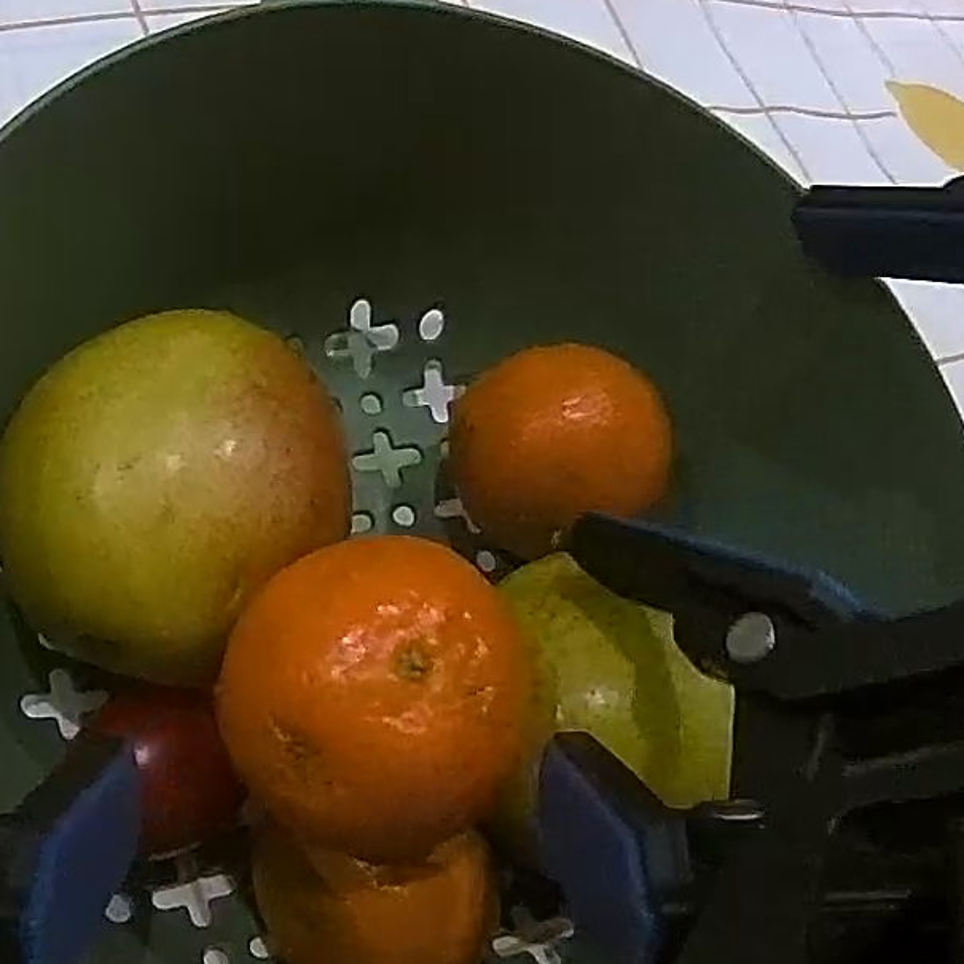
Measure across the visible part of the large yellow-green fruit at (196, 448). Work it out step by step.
Real size ~ 6.6 cm
Edges: (33, 633), (292, 342)
Size in pixels = sqrt((292 - 33)**2 + (633 - 342)**2) = 390 px
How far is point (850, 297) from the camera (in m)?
0.215
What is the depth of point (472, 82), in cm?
21.6
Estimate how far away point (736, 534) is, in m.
0.246
